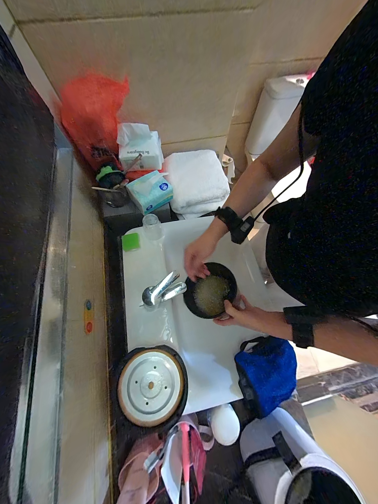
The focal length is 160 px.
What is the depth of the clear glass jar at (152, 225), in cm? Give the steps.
Edge pixels: (152, 213), (152, 240)
Actual span ≈ 9.0 cm
Span in the image = 240 - 213 = 27 px
Distance from the camera = focal length × actual span / span in the image = 160 × 9.0 / 27 = 53.3 cm
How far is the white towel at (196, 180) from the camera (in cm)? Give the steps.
Edge pixels: (189, 151), (200, 216)
Actual span ≈ 27.6 cm
Span in the image = √((200 - 189)² + (216 - 151)²) = 66 px
Distance from the camera = focal length × actual span / span in the image = 160 × 27.6 / 66 = 66.9 cm
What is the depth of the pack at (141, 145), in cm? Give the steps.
Edge pixels: (140, 123), (140, 170)
Actual span ≈ 15.2 cm
Span in the image = 170 - 123 = 47 px
Distance from the camera = focal length × actual span / span in the image = 160 × 15.2 / 47 = 51.7 cm
